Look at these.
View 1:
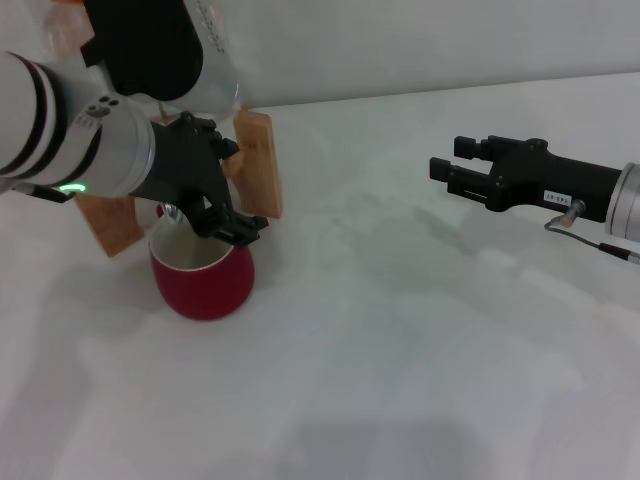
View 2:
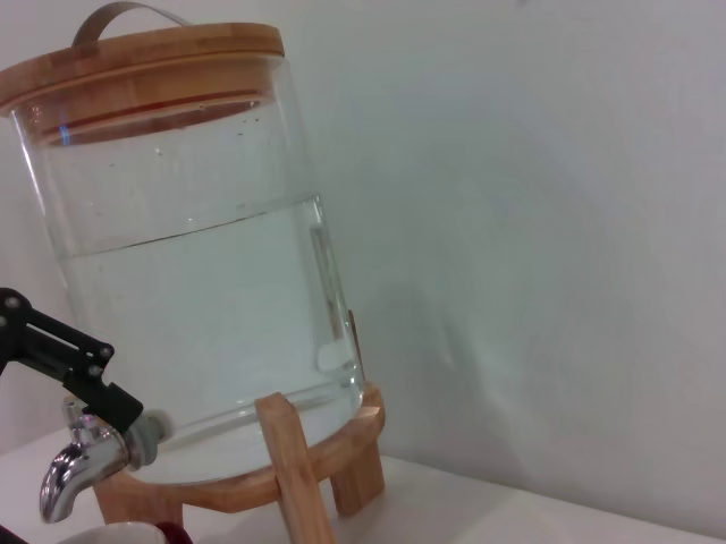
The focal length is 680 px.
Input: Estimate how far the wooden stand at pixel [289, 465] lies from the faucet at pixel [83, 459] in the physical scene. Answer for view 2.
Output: Around 105 mm, point to point.
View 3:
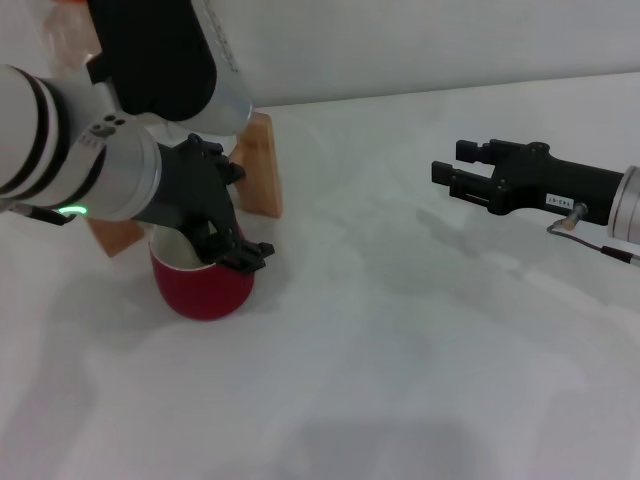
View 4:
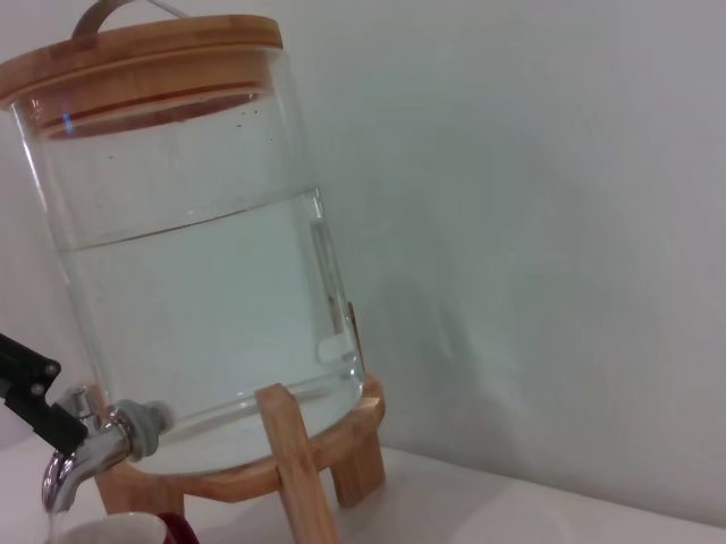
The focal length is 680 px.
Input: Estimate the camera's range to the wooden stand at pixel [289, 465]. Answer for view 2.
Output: About 328 mm.
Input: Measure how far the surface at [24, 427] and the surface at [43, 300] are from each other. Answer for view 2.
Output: approx 379 mm
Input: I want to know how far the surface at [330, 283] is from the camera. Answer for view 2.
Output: It's about 386 mm away.
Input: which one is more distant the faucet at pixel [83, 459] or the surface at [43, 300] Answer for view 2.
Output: The surface at [43, 300] sits farther back.
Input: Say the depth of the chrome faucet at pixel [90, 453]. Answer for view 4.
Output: Somewhere near 346 mm.
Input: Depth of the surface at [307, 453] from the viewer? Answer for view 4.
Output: Close to 331 mm.
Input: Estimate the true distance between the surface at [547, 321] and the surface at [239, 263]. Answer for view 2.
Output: Looks like 200 mm.
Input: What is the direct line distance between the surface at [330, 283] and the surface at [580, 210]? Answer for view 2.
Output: Roughly 149 mm.
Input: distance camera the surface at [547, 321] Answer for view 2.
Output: Close to 433 mm.
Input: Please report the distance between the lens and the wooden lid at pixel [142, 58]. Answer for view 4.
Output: Somewhere near 312 mm.
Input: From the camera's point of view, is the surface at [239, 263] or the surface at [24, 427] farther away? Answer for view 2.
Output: The surface at [24, 427], by depth.
